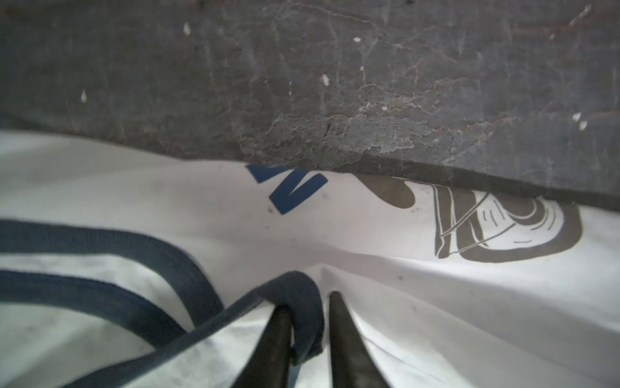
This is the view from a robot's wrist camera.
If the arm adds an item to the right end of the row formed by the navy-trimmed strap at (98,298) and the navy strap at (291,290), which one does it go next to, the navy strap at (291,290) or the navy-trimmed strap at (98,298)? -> the navy strap
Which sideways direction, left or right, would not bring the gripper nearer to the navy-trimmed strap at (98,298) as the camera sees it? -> right
